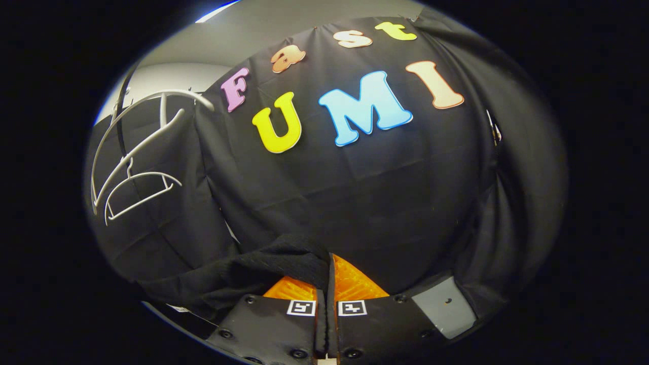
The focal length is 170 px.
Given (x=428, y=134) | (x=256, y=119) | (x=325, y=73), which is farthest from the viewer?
(x=256, y=119)

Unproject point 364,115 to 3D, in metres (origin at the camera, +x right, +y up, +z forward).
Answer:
(0.153, 0.317, 0.568)

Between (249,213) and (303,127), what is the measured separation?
636 mm

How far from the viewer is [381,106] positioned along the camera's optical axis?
0.53 meters

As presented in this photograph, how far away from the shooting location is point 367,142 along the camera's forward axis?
0.58 metres

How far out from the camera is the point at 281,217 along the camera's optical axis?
0.79m

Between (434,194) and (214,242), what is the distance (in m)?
1.34

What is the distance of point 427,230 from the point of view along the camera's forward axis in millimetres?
559

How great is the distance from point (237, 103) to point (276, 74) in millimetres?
340

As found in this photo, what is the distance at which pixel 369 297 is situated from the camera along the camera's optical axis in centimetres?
7.3

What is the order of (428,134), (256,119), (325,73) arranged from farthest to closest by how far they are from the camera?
(256,119) > (325,73) > (428,134)

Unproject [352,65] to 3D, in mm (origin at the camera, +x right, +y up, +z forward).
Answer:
(121, 630, 535)

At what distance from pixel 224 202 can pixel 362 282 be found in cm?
110.3

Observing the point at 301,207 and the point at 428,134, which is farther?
the point at 301,207

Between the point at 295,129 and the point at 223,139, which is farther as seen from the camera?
the point at 223,139

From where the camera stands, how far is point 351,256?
0.68 metres

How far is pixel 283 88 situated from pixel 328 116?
34.4cm

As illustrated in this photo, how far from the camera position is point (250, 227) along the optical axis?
2.983 feet

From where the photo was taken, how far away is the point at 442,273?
66.9 centimetres

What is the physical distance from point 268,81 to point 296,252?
3.246 feet

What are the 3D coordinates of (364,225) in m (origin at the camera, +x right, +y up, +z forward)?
(0.158, -0.180, 0.634)

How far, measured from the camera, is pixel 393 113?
0.52 metres

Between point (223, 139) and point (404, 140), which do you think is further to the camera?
point (223, 139)
